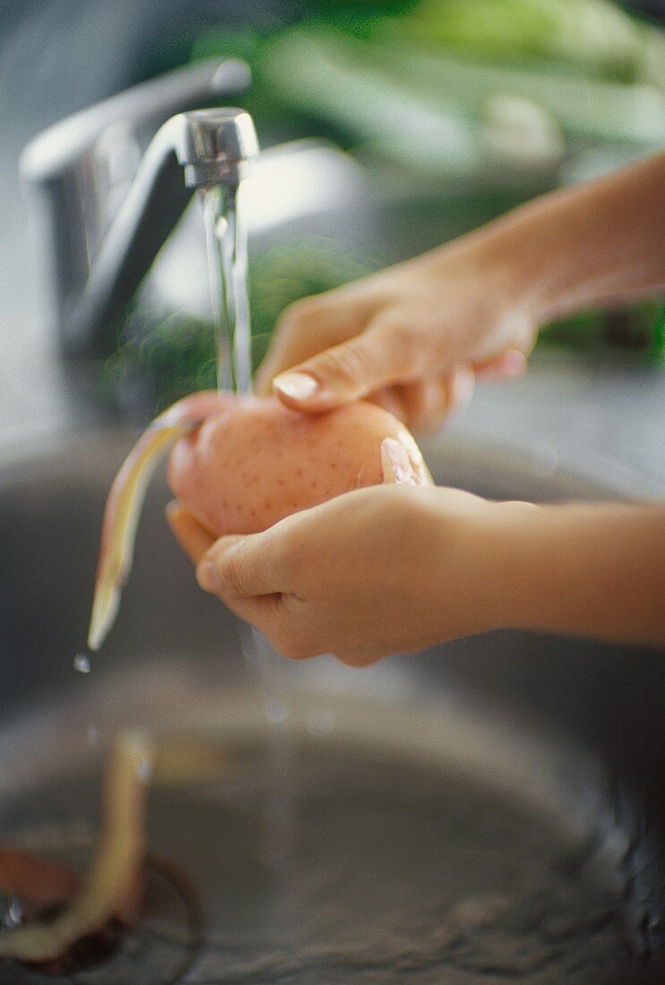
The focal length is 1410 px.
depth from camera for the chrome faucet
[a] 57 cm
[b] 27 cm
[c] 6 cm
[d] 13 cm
a
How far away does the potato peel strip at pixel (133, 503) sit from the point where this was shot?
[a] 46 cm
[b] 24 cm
a
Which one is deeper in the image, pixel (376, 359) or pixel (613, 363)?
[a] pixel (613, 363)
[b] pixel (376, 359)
a
